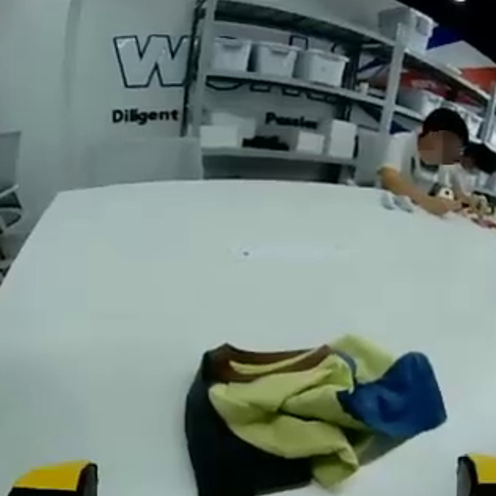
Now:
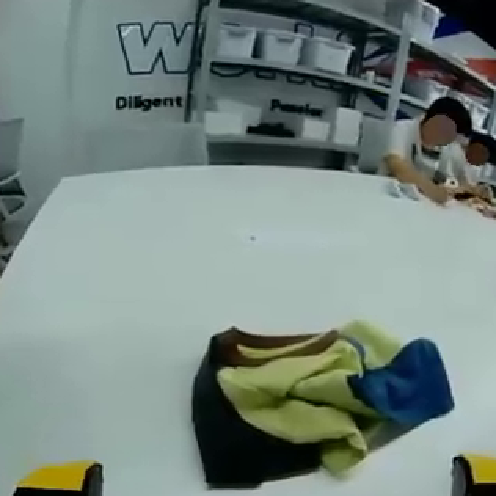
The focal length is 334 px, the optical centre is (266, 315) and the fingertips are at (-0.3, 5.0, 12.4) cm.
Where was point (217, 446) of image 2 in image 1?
[209, 460]
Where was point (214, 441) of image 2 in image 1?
[206, 456]
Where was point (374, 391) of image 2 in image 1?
[364, 405]
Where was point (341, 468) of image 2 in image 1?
[333, 482]
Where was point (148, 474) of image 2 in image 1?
[142, 488]
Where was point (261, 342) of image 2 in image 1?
[253, 358]
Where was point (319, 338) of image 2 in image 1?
[311, 353]
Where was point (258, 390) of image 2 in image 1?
[249, 405]
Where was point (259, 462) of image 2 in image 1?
[251, 476]
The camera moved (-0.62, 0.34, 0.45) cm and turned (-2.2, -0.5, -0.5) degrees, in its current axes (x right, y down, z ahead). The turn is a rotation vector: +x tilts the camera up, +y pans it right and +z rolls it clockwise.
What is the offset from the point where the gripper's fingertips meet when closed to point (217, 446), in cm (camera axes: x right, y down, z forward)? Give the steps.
Match in image 1: (209, 460)
Lens distortion: too large to triangulate
Estimated depth ≈ 27.4 cm
Right of the camera ≈ -4.3 cm
Down from the camera ≈ 11.4 cm
Offset = (right, down, depth) - fingertips = (-4.3, 11.4, 27.4) - (-0.3, 5.0, 12.4) = (-4.0, 6.4, 15.0) cm
Between the fingers? no
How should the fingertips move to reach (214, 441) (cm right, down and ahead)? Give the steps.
Match in image 1: (206, 456)
Lens distortion: too large to triangulate
Estimated depth ≈ 27.5 cm
Right of the camera ≈ -4.6 cm
Down from the camera ≈ 11.1 cm
Offset = (right, down, depth) - fingertips = (-4.6, 11.1, 27.5) - (-0.3, 5.0, 12.4) = (-4.3, 6.1, 15.1) cm
Between the fingers? no
